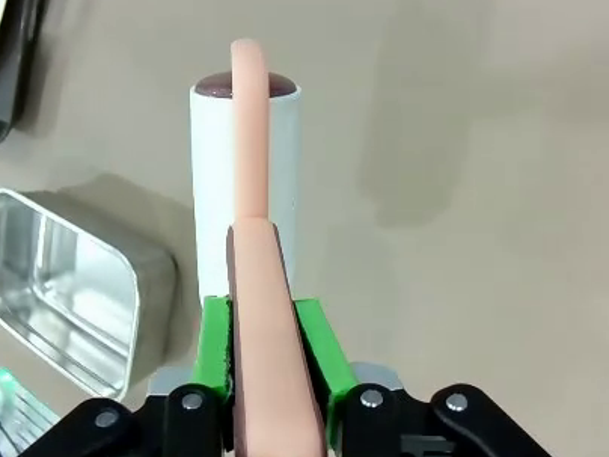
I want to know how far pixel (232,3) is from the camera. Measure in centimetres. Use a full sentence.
The photo places pixel (232,3) at a depth of 34.6 cm.
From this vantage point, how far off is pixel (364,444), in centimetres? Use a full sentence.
Looking through the camera, pixel (364,444) is about 10.0 cm away.
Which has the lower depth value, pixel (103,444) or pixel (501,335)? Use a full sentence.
Checking pixel (103,444) against pixel (501,335), the one with less depth is pixel (103,444).
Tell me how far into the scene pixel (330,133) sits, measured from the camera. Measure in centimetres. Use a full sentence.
The distance between the lens and pixel (330,133) is 33.2 cm.
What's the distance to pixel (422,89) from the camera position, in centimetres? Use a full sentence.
Pixel (422,89) appears at a camera distance of 30.4 cm.
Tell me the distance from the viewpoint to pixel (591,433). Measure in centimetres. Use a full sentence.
The estimated depth of pixel (591,433) from the camera is 28.9 cm.
